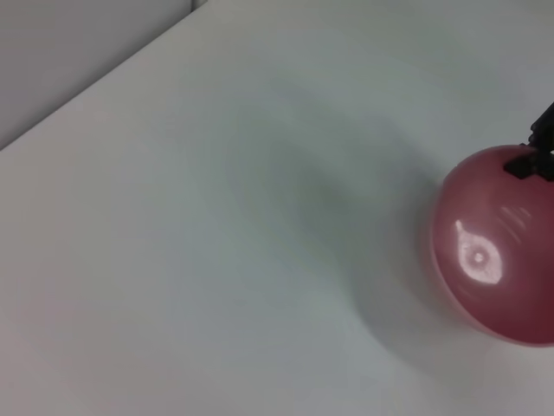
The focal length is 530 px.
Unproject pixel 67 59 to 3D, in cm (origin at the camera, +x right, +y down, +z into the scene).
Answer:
(-16.7, -12.4, 42.9)

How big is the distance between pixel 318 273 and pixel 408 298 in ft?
0.244

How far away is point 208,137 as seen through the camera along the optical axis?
43.3cm

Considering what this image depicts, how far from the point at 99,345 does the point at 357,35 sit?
343 mm

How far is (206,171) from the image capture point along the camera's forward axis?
426 millimetres

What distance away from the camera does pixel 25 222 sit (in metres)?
0.402

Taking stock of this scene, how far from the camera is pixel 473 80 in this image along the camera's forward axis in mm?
474

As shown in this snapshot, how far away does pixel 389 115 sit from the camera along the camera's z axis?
0.456 meters

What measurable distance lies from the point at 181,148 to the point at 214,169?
3.1 centimetres

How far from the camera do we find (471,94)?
46.9 cm

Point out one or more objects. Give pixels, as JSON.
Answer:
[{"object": "bowl", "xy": [502, 251]}]

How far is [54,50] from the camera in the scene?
41.5cm

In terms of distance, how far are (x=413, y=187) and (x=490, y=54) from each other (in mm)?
155

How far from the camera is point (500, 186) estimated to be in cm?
41.5

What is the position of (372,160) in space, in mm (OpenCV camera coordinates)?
(81, -45, 445)
